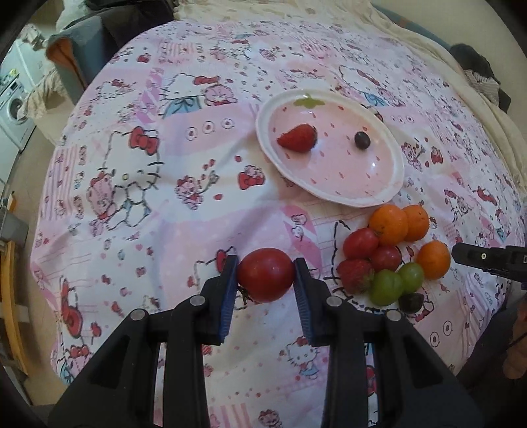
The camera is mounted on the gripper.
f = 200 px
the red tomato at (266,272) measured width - 0.03 meters.
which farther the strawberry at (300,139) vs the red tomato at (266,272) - The strawberry.
